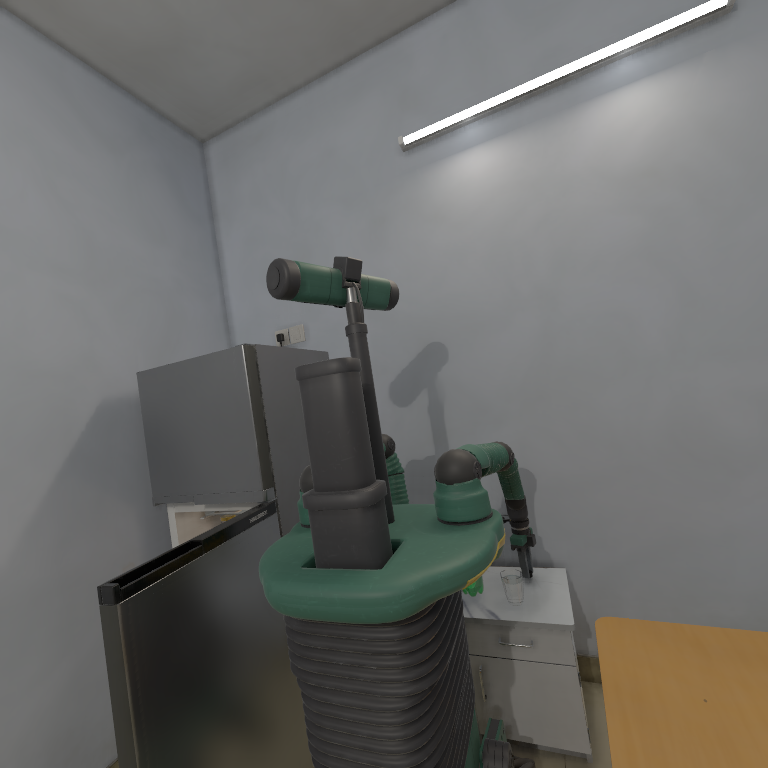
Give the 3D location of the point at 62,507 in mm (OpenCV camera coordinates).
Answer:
(-1078, 414, 1254)

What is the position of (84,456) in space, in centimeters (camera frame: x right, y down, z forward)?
(-107.0, 25.9, 133.6)

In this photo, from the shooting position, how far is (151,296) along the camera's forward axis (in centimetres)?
167.2

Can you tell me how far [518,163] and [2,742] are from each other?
2.491 meters

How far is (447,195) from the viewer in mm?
1580

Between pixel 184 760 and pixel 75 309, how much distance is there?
1.422 meters

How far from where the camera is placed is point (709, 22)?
123.1cm

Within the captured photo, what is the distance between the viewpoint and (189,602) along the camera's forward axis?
0.862 meters

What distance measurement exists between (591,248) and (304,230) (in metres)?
1.284

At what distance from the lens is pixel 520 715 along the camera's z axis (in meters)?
1.172

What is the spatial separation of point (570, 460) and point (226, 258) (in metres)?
1.965

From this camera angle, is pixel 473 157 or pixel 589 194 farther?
pixel 473 157

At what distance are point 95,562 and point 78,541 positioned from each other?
0.330 feet

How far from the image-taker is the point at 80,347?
1.380 meters

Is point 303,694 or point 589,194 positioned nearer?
point 303,694

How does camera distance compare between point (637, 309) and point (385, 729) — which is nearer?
point (385, 729)

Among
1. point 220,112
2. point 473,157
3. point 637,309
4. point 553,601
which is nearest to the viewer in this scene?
point 553,601

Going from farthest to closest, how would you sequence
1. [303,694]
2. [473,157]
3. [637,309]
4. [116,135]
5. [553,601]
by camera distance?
1. [116,135]
2. [473,157]
3. [637,309]
4. [553,601]
5. [303,694]

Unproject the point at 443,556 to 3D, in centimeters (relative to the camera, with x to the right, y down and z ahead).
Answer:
(11.2, 32.4, 70.2)

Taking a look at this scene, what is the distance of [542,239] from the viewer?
1441 millimetres

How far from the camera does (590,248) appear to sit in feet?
4.525

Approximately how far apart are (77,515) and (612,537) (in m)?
1.901

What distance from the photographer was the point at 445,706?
72.0cm
